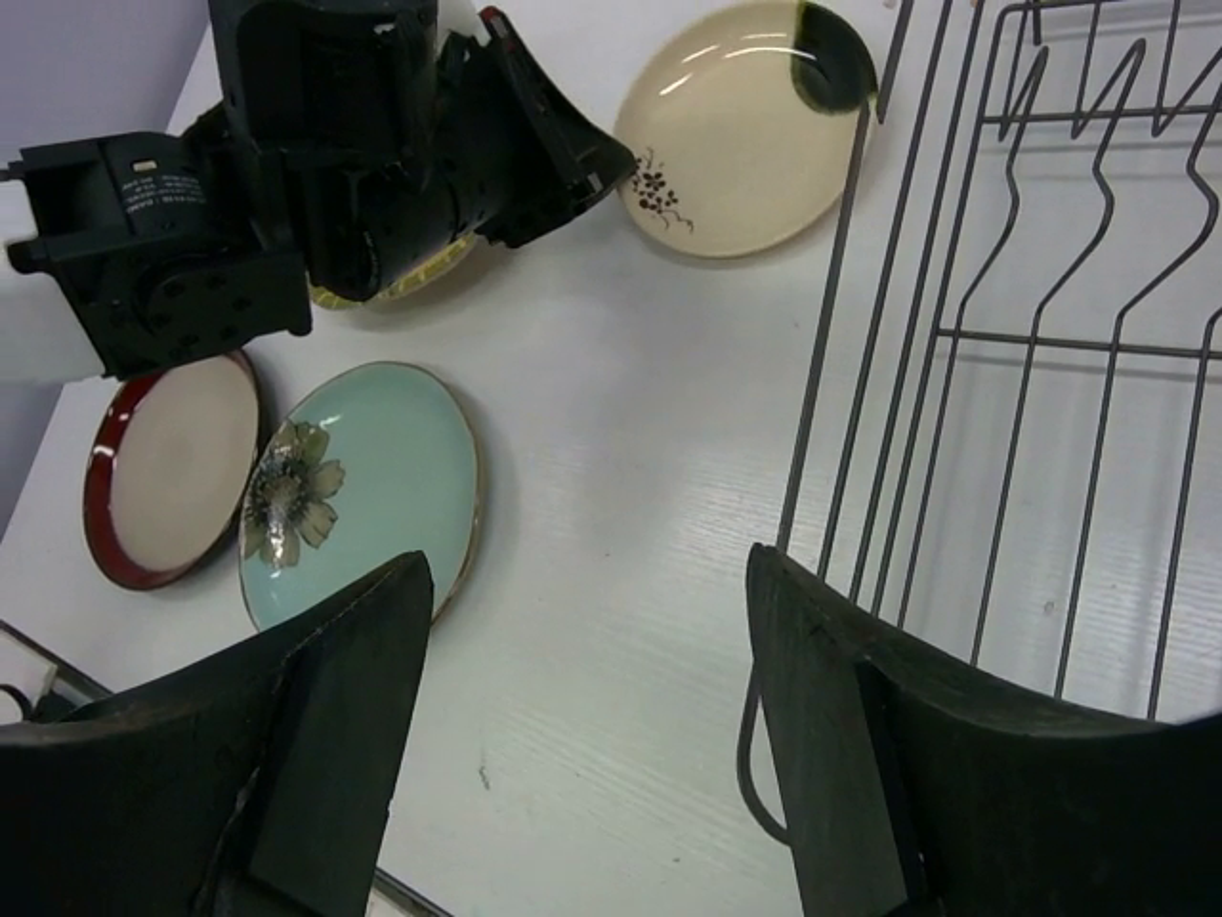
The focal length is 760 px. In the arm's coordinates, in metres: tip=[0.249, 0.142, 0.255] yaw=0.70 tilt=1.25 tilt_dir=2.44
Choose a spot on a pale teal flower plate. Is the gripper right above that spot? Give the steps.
Pale teal flower plate: pixel (365, 488)
Going straight down, the gripper lands at: (831, 656)
Offset right in the picture ≈ -0.285 m
Offset up in the picture ≈ 0.120 m
Picture right, in the arm's axes = (cos(yaw), sin(yaw)) = (cos(0.70), sin(0.70)) = (0.765, 0.644)
Picture up, in the arm's axes = (-sin(yaw), cos(yaw)) = (-0.644, 0.765)
Move = offset right × picture right + offset up × picture up = -0.285 × (0.765, 0.644) + 0.120 × (-0.644, 0.765) = (-0.295, -0.092) m
Goal = tip + move = (0.249, 0.142) + (-0.295, -0.092) = (-0.046, 0.050) m
Distance to move = √((-0.295)² + (-0.092)²) = 0.309 m
Lined up (within 0.02 m)? 0.309 ≥ 0.02, so no
